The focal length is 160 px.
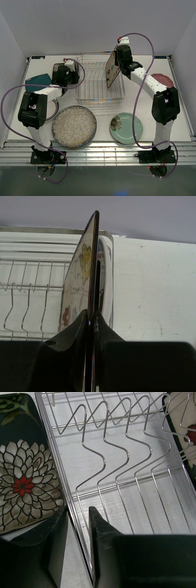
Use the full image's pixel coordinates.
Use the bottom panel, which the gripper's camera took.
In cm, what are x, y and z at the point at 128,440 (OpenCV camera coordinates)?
(5.4, -8.8, 29.2)

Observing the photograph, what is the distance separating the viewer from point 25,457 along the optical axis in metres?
0.226

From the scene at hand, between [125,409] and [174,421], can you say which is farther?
[125,409]

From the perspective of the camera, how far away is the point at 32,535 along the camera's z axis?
7.7cm

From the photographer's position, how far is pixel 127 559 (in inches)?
1.32

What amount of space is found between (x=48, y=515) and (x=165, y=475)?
213mm

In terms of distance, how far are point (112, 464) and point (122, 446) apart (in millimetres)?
39

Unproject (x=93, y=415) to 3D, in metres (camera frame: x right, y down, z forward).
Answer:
(-0.009, -0.132, 0.285)

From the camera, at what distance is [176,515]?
0.281m

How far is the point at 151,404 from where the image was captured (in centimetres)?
31.1

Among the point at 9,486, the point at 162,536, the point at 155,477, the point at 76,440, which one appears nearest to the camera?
the point at 162,536

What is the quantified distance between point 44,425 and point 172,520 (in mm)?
256

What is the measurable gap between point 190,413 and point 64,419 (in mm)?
197

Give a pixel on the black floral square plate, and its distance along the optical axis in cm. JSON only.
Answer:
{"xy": [5, 473], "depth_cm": 21.5}

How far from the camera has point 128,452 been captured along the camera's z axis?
286 millimetres

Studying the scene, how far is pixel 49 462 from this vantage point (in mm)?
222

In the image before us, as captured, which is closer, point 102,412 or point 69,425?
point 69,425

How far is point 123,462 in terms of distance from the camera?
279mm
